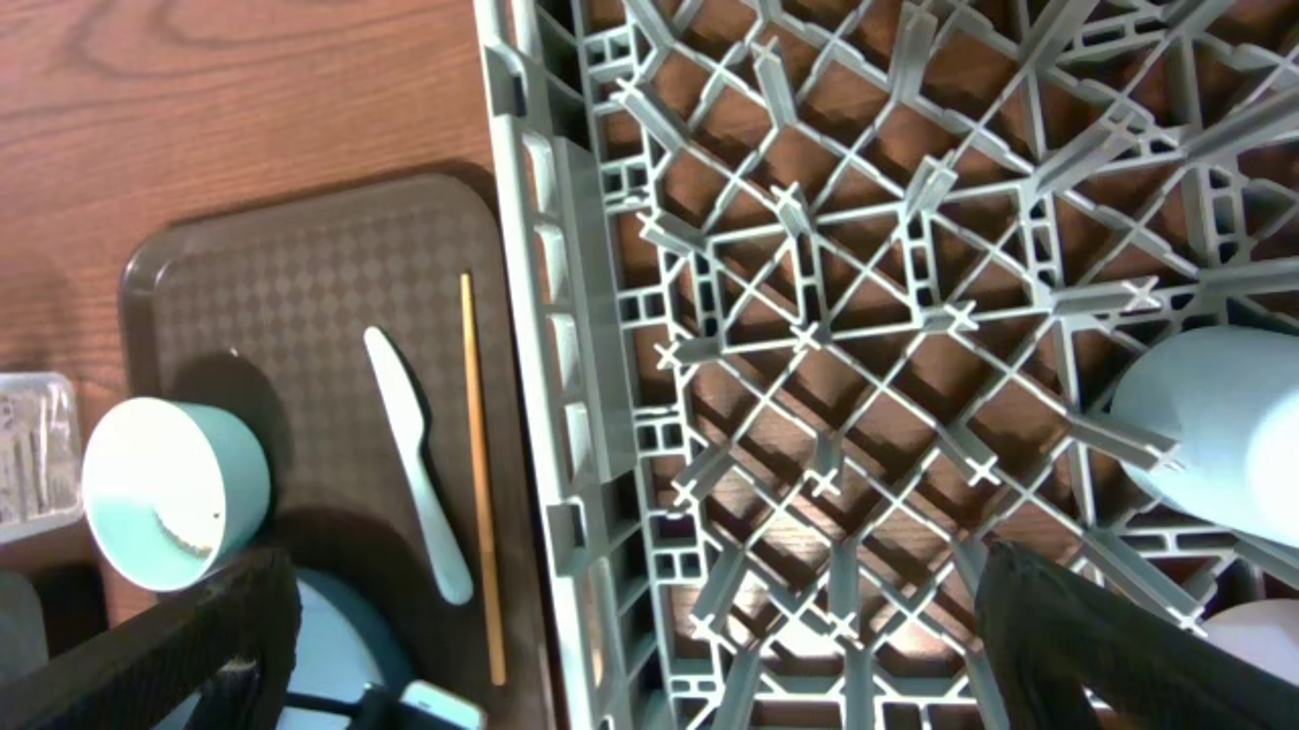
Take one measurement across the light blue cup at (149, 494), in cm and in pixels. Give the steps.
Real size ≈ 12.1 cm
Edges: (84, 494), (268, 494)
Size in pixels = 268 - 84 = 184 px
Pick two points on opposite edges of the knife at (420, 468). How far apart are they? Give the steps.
Real size ≈ 17.0 cm
Edges: (379, 328), (460, 602)
Size in pixels = √((460 - 379)² + (602 - 328)²) = 286 px
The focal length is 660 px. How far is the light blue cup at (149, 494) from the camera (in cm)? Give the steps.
Depth = focal length · real size / size in pixels = 660 · 12.1 / 184 = 43.4 cm
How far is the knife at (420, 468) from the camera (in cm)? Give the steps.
Depth = focal length · real size / size in pixels = 660 · 17.0 / 286 = 39.2 cm
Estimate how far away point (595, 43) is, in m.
0.339
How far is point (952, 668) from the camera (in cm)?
31.2
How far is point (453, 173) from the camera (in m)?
0.383
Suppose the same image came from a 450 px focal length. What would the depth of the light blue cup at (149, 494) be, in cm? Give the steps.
Depth = focal length · real size / size in pixels = 450 · 12.1 / 184 = 29.6 cm
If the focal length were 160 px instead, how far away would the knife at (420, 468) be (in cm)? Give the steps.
Depth = focal length · real size / size in pixels = 160 · 17.0 / 286 = 9.5 cm
